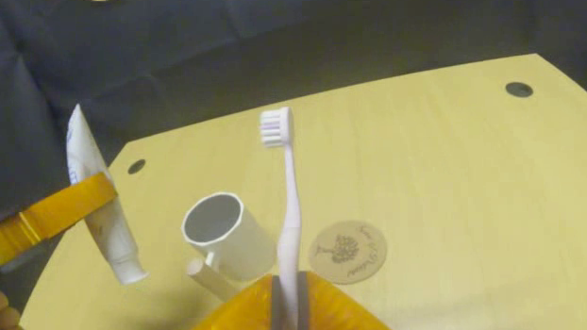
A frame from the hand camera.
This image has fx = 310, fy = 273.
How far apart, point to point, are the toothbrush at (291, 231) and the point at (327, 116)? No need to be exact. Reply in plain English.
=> About 47 cm, straight-line.
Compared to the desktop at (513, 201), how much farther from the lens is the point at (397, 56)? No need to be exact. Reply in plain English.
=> The point at (397, 56) sits 27 cm further back.
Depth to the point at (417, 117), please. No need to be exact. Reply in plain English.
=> About 49 cm from the camera.
